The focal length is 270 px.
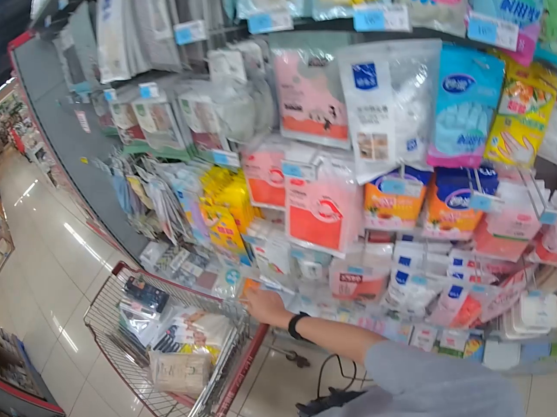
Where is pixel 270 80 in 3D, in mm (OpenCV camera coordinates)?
(-27, -321, 618)

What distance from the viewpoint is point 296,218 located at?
105.9 centimetres

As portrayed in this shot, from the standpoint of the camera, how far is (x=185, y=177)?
1114 mm

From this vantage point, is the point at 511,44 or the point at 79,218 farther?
the point at 79,218

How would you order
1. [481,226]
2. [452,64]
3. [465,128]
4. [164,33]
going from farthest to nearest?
[481,226], [164,33], [465,128], [452,64]

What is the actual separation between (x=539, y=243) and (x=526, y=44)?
64.5 cm

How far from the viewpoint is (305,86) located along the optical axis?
0.57 meters

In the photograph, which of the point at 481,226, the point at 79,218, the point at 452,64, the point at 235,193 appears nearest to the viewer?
the point at 452,64

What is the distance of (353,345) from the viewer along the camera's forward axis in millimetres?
485

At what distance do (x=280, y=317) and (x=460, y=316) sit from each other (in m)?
0.66

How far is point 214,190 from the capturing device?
1.03 m

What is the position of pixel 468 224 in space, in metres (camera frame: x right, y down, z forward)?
(0.541, 0.060, 0.626)

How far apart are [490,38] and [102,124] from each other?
183.1 cm

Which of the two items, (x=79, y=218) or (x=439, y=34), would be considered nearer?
(x=439, y=34)

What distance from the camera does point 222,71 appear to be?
567 mm

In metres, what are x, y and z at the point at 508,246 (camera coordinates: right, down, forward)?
(0.683, 0.140, 0.572)

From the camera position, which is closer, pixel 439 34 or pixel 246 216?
pixel 439 34

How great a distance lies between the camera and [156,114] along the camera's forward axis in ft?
2.91

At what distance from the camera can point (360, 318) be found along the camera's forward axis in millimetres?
1307

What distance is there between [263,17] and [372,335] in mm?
628

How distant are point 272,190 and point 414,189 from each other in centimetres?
74.6

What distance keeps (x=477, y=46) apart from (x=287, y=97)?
559mm

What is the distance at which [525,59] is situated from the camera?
234 mm
